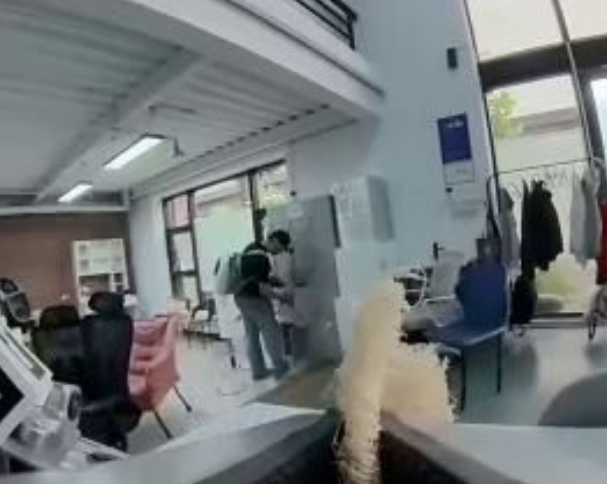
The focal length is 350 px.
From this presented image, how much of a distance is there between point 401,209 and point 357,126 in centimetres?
107.6

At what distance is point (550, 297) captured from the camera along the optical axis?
288.2 cm

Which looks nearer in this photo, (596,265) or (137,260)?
(596,265)

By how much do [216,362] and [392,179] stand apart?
9.723 feet

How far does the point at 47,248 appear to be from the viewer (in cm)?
489.2

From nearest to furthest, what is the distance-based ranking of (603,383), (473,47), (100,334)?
1. (603,383)
2. (100,334)
3. (473,47)

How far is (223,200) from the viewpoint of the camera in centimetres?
524.0

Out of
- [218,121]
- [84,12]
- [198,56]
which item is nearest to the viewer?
[84,12]

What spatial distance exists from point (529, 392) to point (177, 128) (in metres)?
4.20

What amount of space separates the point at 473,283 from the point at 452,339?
0.45m

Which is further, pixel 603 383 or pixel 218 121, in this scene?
pixel 218 121

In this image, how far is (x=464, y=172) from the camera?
3063 millimetres

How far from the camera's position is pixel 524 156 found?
2949 mm

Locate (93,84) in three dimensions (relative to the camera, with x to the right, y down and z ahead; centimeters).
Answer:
(-180.5, -130.8, 265.4)

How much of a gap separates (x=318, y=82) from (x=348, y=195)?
1186 millimetres

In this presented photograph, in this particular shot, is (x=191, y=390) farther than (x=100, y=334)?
Yes

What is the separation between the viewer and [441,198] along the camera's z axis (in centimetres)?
320.3

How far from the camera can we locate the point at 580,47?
8.148ft

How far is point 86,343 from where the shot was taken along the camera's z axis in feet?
6.53

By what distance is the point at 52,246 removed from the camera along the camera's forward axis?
495.1 cm

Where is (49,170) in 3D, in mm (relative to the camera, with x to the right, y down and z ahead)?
(-3525, -967, 4350)

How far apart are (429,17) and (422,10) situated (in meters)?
0.14

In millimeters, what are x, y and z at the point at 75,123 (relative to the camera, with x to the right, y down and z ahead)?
(-2395, -1201, 3285)
